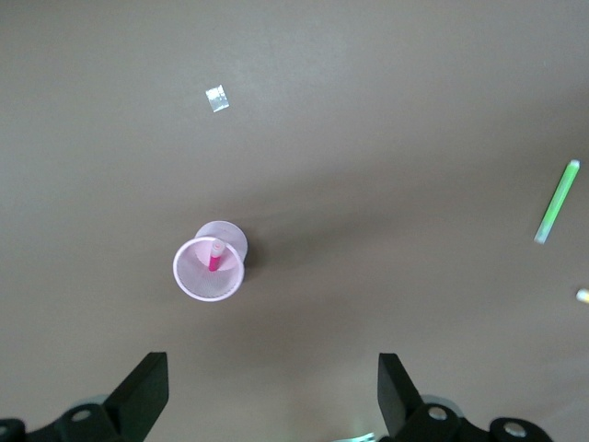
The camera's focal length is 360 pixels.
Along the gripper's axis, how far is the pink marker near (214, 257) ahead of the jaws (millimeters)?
~327 mm
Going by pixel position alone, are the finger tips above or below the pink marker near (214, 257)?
below
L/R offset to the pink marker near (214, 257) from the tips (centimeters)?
10.4 cm left
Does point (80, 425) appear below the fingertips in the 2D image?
yes
